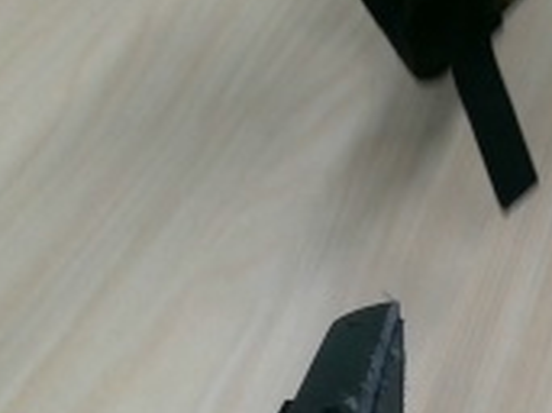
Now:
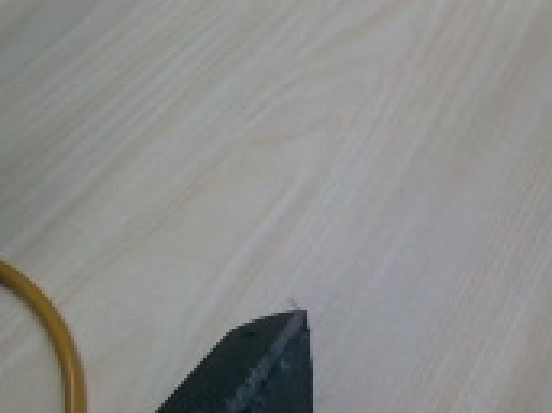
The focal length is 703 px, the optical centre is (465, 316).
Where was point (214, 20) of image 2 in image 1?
[166, 142]
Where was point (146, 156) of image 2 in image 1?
[114, 298]
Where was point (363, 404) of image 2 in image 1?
out of view
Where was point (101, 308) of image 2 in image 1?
out of view
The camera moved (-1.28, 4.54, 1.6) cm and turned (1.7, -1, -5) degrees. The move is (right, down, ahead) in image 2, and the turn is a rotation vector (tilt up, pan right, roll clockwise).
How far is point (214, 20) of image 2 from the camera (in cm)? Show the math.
In image 1: (166, 142)
Lens distortion: small
Without the rotation = (166, 142) rotated by (-1.7, 1, 5) degrees = (198, 141)
Disparity in y = 141 - 20 = 121 px
Pixels from centre = 141 - 316 = -175 px
Depth = (focal length × move down - pixels from centre × move ahead) / disparity = (703 × 4.54 - (-175) × 1.6) / 121 = (3191.62 - (-280)) / 121 = 3471.62 / 121 = 28.7 cm
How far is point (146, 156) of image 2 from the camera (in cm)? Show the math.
In image 1: (114, 298)
Lens distortion: small
Without the rotation = (114, 298) rotated by (-1.7, 1, 5) degrees = (131, 289)
Disparity in y = 289 - 156 = 133 px
Pixels from centre = 289 - 316 = -27 px
Depth = (focal length × move down - pixels from centre × move ahead) / disparity = (703 × 4.54 - (-27) × 1.6) / 133 = (3191.62 - (-43.2)) / 133 = 3234.82 / 133 = 24.3 cm
